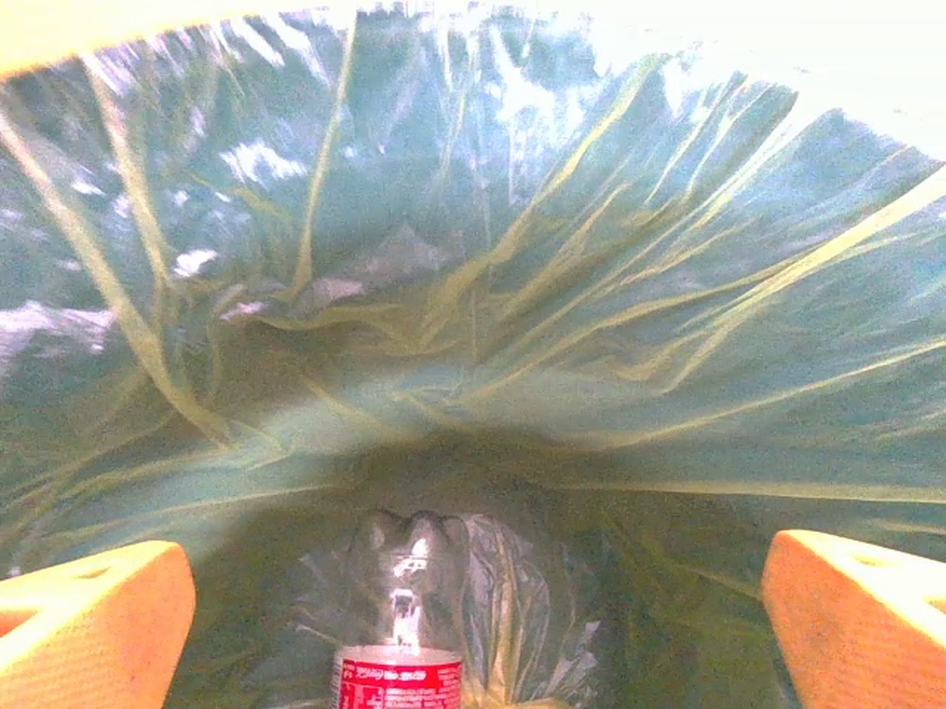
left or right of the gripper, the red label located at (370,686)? left
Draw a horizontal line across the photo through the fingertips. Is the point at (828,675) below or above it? below
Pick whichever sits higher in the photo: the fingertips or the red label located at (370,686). the fingertips
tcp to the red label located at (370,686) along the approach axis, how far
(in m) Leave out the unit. 0.092
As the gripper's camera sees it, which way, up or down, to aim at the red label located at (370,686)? down
